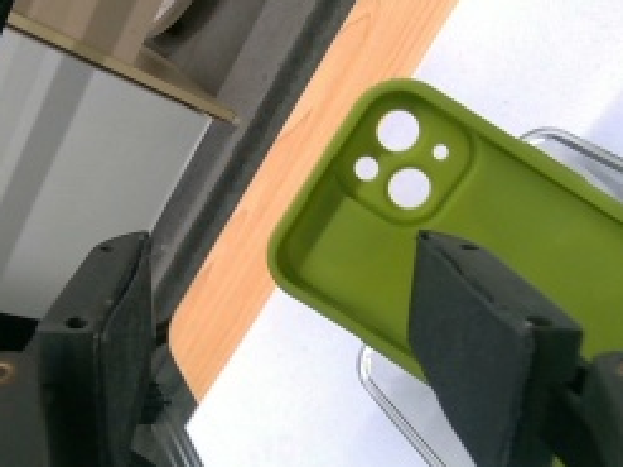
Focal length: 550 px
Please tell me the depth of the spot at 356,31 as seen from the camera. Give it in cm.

36.4 cm

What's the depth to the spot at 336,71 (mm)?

369 mm

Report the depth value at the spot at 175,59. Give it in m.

1.728 m

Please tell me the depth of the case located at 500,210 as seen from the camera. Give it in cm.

17.6 cm

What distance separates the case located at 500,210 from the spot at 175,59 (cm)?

172.3 cm

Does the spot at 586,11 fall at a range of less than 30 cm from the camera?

yes

